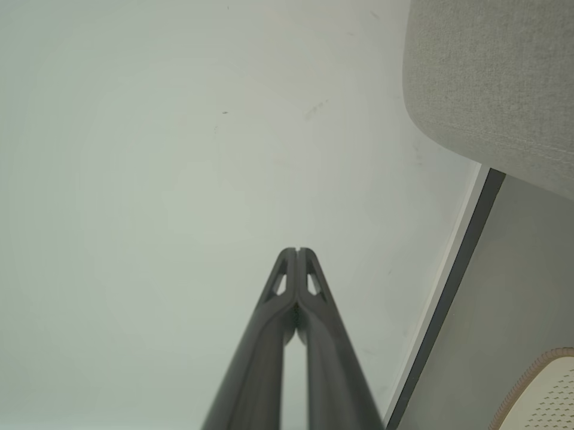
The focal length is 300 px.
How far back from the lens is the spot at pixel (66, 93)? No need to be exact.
21 inches.

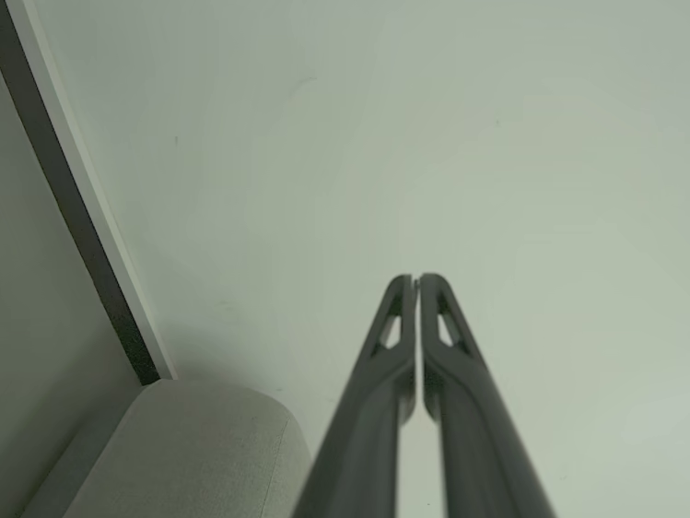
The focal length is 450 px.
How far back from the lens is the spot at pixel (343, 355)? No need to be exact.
32 inches.

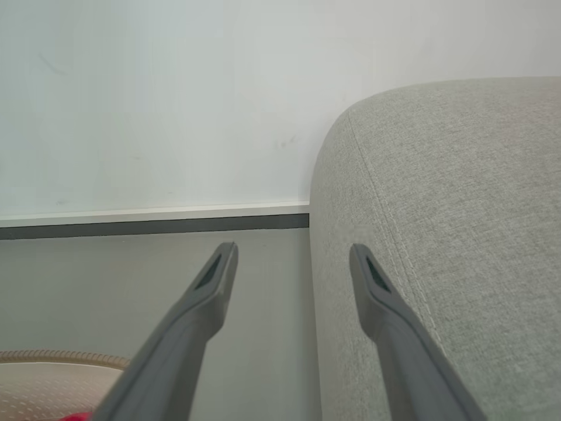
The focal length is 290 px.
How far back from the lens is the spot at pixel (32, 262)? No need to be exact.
25 inches.

